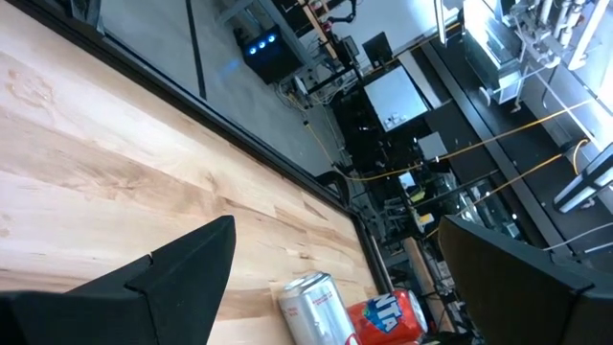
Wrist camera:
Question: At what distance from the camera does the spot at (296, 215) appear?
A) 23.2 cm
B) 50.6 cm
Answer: B) 50.6 cm

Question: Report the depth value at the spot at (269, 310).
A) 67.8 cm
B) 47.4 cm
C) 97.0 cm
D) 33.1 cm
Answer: D) 33.1 cm

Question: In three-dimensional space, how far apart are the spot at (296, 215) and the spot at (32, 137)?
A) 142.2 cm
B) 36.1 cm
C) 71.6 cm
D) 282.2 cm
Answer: B) 36.1 cm

